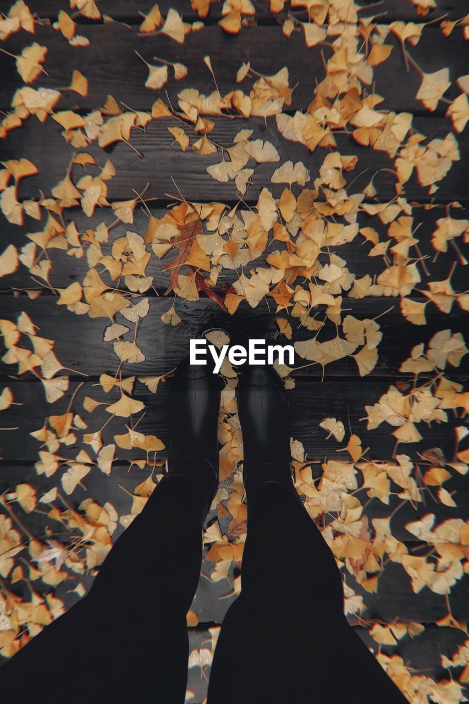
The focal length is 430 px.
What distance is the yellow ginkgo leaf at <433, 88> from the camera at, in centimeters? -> approx. 65.1 cm
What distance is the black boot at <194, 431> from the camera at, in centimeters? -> approx. 67.3 cm
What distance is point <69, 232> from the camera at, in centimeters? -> approx. 67.2 cm
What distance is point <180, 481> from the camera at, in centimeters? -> approx. 60.4 cm
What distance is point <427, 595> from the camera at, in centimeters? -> approx. 70.7 cm
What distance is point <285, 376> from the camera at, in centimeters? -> approx. 70.6 cm
